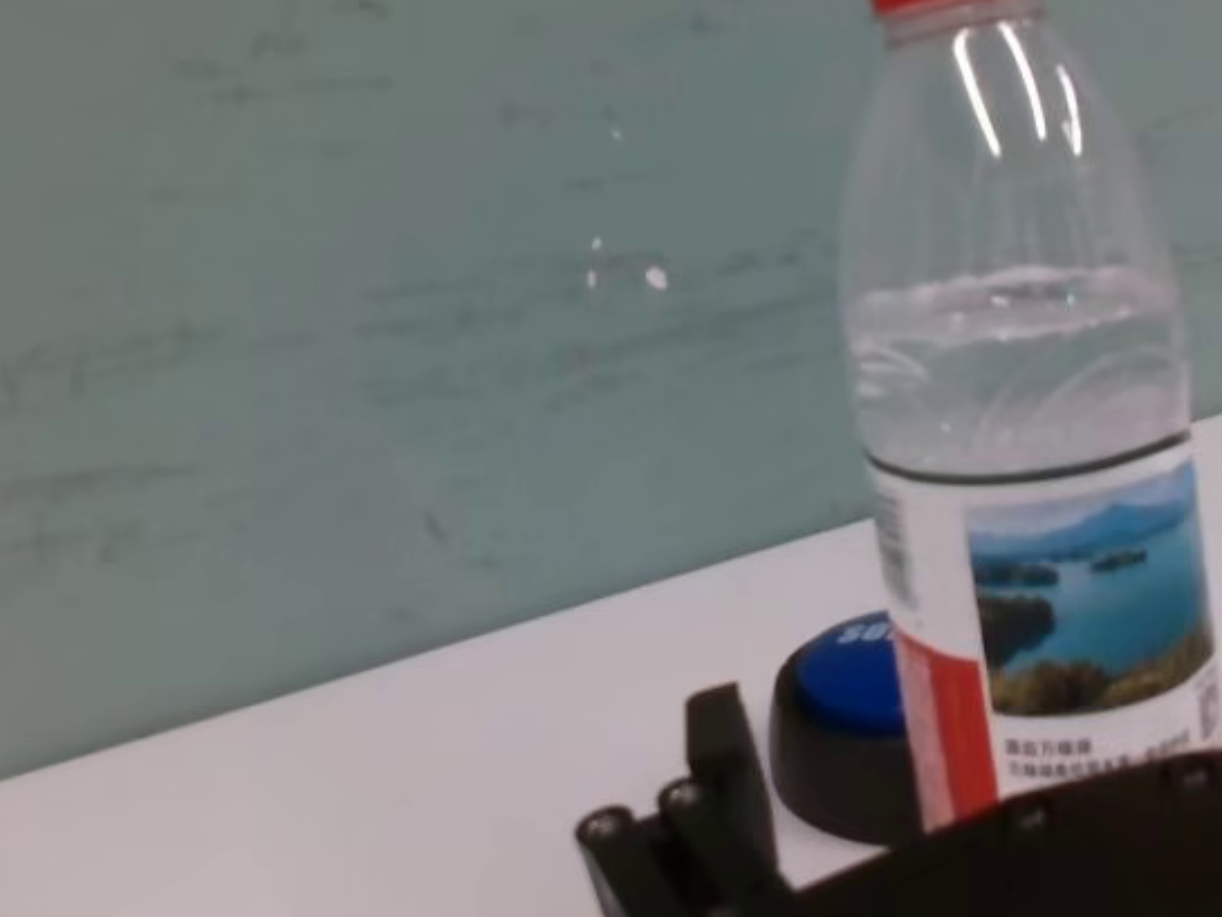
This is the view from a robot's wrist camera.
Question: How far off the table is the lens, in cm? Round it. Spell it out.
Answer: Twenty-one centimetres

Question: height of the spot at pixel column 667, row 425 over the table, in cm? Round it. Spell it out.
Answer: Six centimetres

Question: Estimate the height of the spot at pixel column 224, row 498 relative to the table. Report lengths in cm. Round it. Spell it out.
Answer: Eight centimetres

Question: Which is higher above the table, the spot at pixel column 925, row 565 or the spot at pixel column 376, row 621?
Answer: The spot at pixel column 925, row 565

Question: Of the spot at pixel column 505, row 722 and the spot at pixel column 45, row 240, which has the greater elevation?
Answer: The spot at pixel column 45, row 240

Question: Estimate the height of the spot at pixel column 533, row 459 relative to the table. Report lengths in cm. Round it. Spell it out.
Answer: Six centimetres

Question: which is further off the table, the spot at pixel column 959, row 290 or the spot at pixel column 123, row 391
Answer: The spot at pixel column 959, row 290

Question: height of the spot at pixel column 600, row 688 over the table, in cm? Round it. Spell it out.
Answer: Zero centimetres

